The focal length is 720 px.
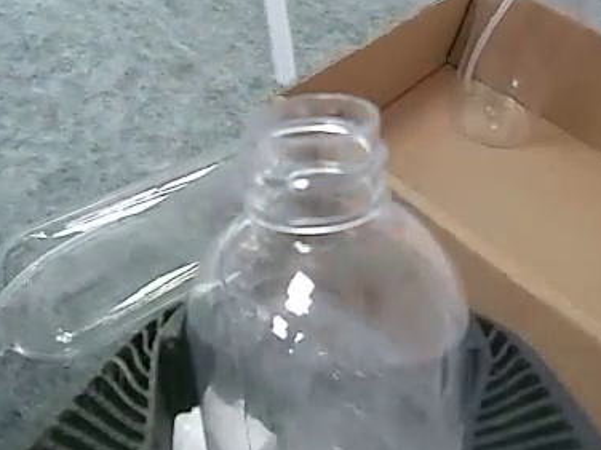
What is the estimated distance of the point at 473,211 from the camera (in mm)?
324

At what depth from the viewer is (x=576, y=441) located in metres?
0.09

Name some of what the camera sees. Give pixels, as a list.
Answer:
- uncapped bottle (310, 179)

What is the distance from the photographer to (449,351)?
11.5cm

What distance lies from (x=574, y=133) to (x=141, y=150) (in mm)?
218

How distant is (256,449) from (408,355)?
30 mm

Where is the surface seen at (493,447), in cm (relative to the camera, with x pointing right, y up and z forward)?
(2.5, -2.9, 9.6)

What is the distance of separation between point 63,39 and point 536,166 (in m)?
0.23

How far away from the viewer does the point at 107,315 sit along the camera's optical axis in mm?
240

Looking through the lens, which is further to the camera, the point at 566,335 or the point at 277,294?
the point at 566,335

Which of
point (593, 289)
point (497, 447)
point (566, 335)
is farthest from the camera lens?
point (593, 289)

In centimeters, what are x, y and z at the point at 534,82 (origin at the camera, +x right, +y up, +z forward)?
(11.6, 7.1, 35.0)

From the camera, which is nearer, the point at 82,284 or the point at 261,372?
the point at 261,372

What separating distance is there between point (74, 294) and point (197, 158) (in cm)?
7.9

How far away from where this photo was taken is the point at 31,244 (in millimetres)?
259

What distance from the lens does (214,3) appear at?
0.37m

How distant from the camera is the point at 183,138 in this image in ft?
0.99

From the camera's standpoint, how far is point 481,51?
1.127 feet
